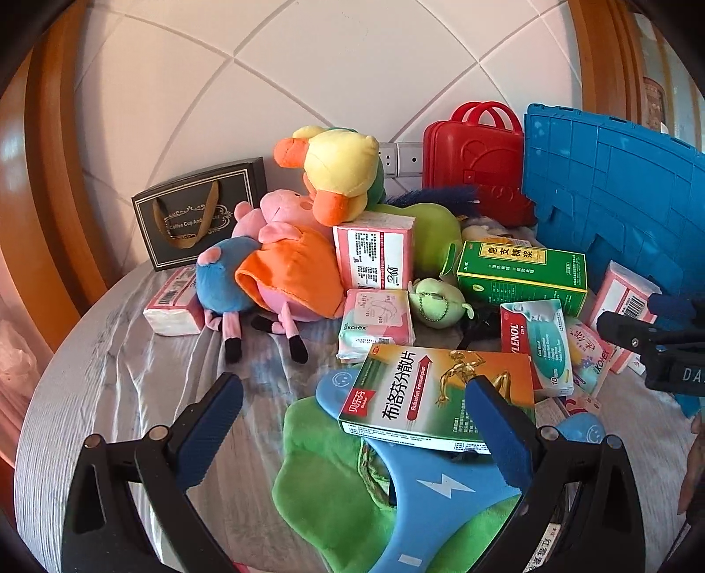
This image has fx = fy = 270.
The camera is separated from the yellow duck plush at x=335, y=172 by 0.234 m.
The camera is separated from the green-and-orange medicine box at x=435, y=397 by 0.183 m.
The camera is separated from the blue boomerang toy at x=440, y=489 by 0.144 m.
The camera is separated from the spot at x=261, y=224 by 0.347 m.
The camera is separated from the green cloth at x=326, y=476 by 0.171 m.
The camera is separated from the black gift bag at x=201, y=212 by 0.440 m.
